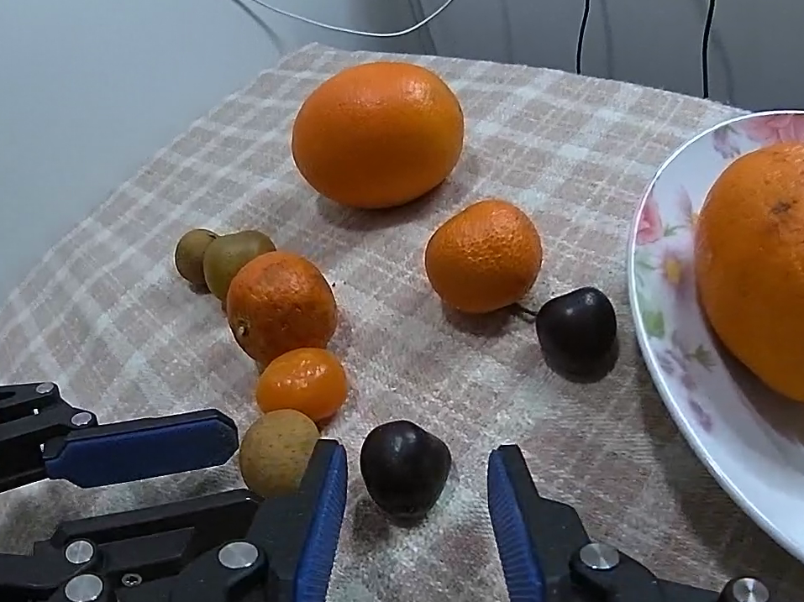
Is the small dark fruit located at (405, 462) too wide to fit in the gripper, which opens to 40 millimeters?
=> no
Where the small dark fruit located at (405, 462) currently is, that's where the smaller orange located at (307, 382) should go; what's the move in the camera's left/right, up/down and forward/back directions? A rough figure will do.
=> 30 millimeters to the right, 17 millimeters down and 27 millimeters back
